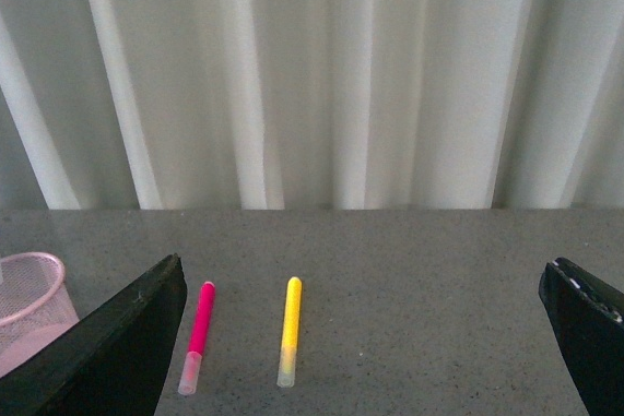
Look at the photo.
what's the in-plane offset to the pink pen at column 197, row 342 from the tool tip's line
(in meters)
left by 0.129 and down by 0.286
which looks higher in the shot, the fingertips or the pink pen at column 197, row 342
the fingertips
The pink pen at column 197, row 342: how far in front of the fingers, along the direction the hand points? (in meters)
0.207
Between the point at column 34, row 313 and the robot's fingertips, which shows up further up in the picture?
the robot's fingertips
